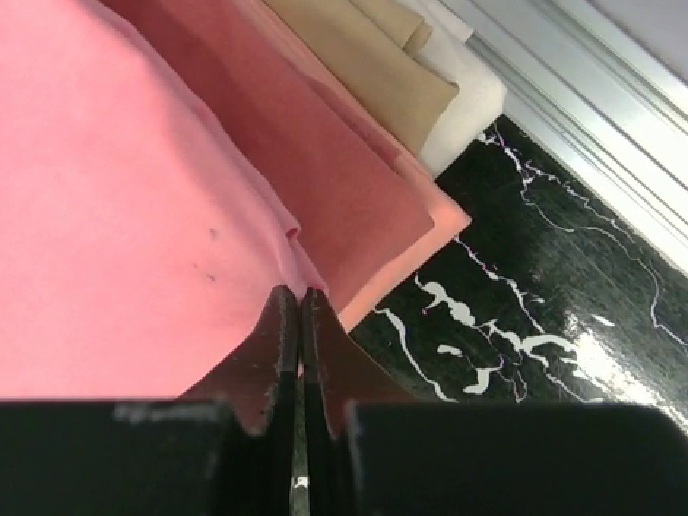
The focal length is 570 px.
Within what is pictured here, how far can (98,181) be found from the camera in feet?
0.577

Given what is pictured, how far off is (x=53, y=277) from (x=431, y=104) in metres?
0.151

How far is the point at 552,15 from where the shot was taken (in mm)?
269

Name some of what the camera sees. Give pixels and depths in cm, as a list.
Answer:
- pink shirt [54, 164]: 18.1 cm

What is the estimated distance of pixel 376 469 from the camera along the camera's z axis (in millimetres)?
33

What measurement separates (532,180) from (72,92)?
0.639ft

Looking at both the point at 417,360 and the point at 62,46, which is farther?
the point at 417,360

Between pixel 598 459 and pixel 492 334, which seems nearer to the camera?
pixel 598 459

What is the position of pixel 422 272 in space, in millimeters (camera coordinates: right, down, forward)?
(38, 7, 280)

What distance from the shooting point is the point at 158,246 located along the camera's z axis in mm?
173

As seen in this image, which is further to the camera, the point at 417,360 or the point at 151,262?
the point at 417,360

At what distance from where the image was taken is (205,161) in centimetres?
15.9

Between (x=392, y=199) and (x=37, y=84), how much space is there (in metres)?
0.124

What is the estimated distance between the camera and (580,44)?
268mm

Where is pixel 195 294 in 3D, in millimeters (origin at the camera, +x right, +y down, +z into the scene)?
(-45, 11, 172)

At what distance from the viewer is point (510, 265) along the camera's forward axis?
0.269 meters

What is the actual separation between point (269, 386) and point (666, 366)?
23.2 centimetres

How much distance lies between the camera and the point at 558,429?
3.5 cm
